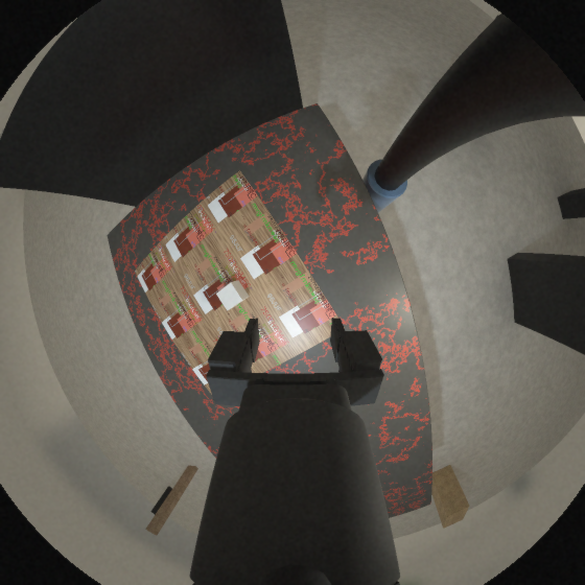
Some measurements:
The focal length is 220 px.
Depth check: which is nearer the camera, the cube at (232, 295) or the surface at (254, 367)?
cube at (232, 295)
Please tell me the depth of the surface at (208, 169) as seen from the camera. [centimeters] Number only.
43.9
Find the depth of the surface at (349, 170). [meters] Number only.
0.401
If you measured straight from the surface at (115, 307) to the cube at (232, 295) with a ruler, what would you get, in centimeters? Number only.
162.9
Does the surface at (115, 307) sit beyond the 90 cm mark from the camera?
yep
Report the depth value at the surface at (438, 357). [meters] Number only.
1.088
